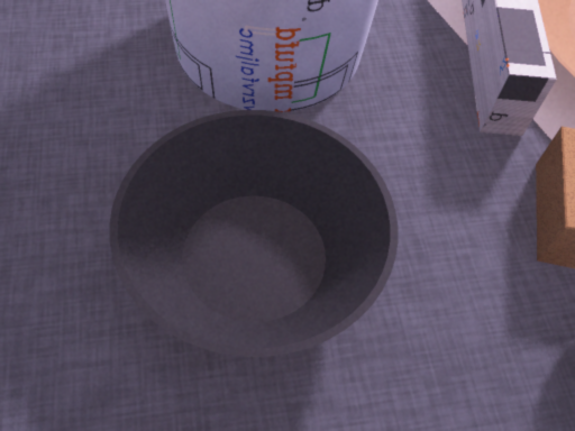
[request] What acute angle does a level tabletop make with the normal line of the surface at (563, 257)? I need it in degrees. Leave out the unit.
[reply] 0
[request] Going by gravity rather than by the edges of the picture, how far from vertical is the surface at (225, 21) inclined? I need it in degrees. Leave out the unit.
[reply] 2
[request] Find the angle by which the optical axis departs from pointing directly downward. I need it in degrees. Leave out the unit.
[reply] 32
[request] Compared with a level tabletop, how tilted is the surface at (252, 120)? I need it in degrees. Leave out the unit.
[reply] 54
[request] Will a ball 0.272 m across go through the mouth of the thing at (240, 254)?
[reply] no
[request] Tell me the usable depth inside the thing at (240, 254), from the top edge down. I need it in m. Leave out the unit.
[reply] 0.038
